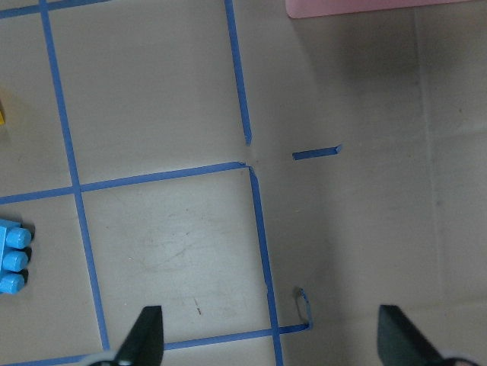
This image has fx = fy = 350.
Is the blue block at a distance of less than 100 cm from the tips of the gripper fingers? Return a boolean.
true
